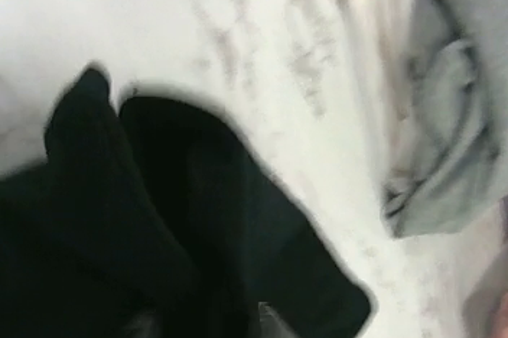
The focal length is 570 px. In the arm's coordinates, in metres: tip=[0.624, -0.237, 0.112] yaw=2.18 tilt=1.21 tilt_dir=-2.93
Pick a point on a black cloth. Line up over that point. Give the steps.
Black cloth: at (23, 298)
Where the gripper would land: (80, 323)
Offset right in the image ≈ -0.016 m
Offset up in the image ≈ 0.008 m
Image right, in the arm's axes = (cos(yaw), sin(yaw)) = (cos(2.18), sin(2.18)) = (-0.572, 0.820)
Image up, in the arm's axes = (-sin(yaw), cos(yaw)) = (-0.820, -0.572)
Move = offset right · image right + offset up · image up = -0.016 · (-0.572, 0.820) + 0.008 · (-0.820, -0.572) = (0.003, -0.018) m
Target = tip + move = (0.624, -0.237) + (0.003, -0.018) = (0.627, -0.255) m
Distance to move = √(0.003² + (-0.018)²) = 0.018 m
Already lined up (within 0.02 m)? 0.018 < 0.02, so yes
